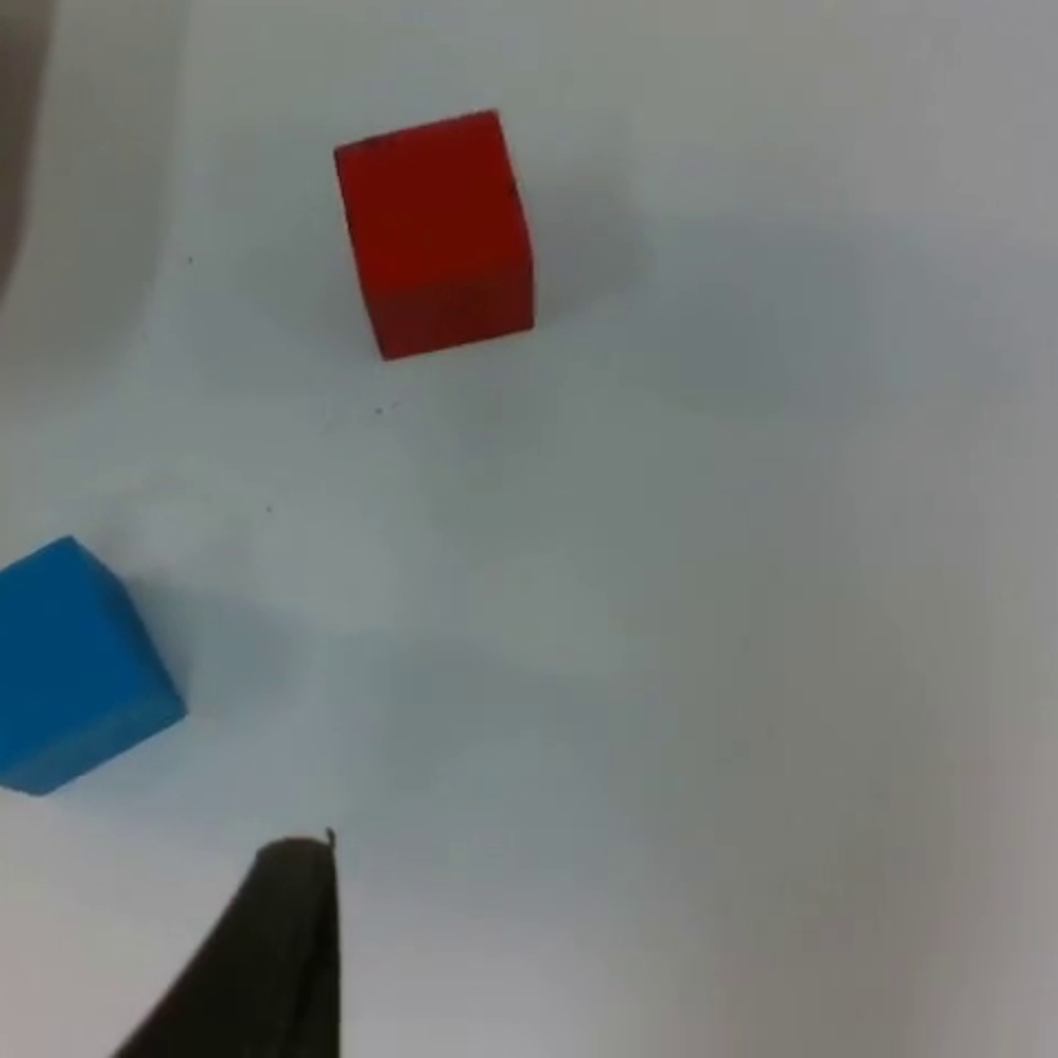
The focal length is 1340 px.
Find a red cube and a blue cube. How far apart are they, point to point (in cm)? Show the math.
Red cube: pixel (435, 232), depth ≈ 37.4 cm
Blue cube: pixel (45, 666), depth ≈ 35.1 cm
Offset in the image plane ≈ 15.7 cm
Depth offset = 37.4 - 35.1 = 2.3 cm
Total distance = √(offset in the image plane² + depth offset²) = √(15.7² + 2.3²) = 15.9 cm
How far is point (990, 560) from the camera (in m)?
0.382
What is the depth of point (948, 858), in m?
0.361
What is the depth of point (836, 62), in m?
0.432
